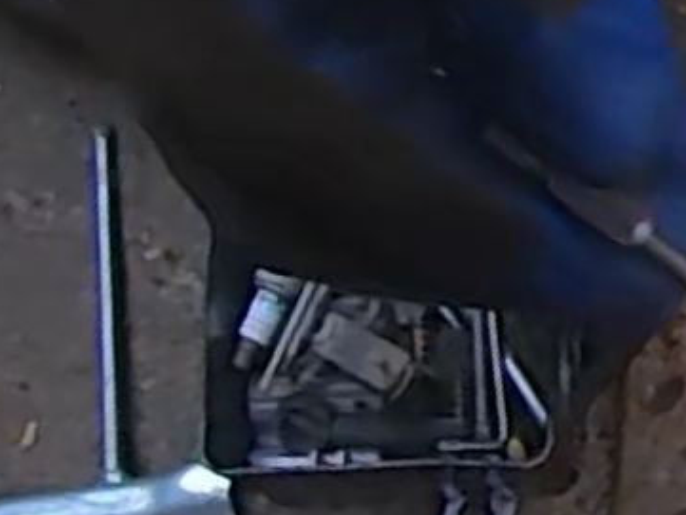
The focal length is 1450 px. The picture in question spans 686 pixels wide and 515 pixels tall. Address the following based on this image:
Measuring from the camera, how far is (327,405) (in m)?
0.41

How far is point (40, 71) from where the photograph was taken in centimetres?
49.5

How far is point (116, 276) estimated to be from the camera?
1.509ft

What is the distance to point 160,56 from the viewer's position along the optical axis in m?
0.20

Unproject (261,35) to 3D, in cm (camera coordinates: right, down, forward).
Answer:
(-1.0, -2.9, 19.2)

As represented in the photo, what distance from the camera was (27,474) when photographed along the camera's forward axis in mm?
448

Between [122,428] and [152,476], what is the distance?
0.02 metres

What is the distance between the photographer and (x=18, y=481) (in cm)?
44.7

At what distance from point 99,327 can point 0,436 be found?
0.04 m

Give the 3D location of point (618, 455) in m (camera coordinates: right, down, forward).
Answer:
(0.084, 0.060, 0.436)

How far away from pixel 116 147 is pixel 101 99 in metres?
0.02

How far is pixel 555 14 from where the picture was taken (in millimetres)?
181

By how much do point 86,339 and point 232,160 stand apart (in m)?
0.28

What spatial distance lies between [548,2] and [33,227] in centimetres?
32.4

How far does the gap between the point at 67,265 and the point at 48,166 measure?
33 mm

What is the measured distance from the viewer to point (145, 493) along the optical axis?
0.42 m

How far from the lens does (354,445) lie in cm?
41.0

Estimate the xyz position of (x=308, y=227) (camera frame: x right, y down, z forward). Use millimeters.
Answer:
(-4, -4, 198)
